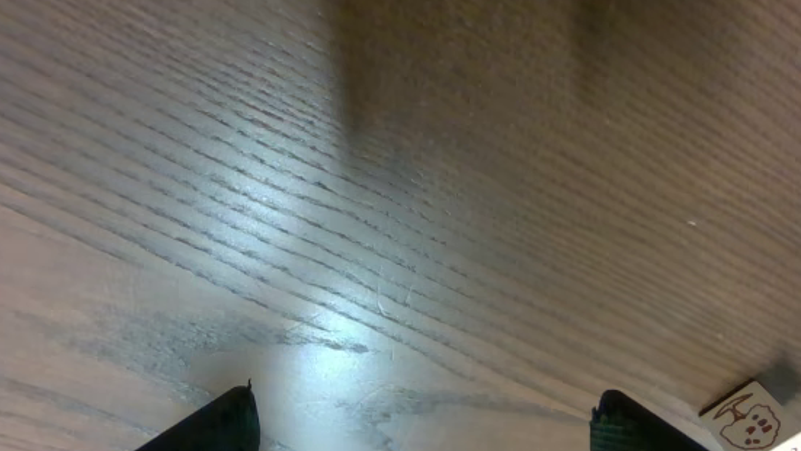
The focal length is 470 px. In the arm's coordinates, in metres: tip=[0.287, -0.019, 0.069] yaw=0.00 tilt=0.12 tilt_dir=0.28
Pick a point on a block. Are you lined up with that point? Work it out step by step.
Block: pixel (769, 447)
Where the gripper would land: (399, 247)
Gap right in the image ≈ 0.148 m
Gap up in the image ≈ -0.081 m
Image right, in the arm's axes = (cos(yaw), sin(yaw)) = (cos(0.00), sin(0.00)) = (1.000, 0.000)
Image up, in the arm's axes = (-sin(yaw), cos(yaw)) = (0.000, 1.000)
Move = gap right · image right + gap up · image up = 0.148 · (1.000, 0.000) + (-0.081) · (0.000, 1.000) = (0.148, -0.081) m
Target = tip + move = (0.287, -0.019) + (0.148, -0.081) = (0.435, -0.100) m
Distance to move = √(0.148² + (-0.081)²) = 0.169 m
Lined up (within 0.02 m)? 0.169 ≥ 0.02, so no
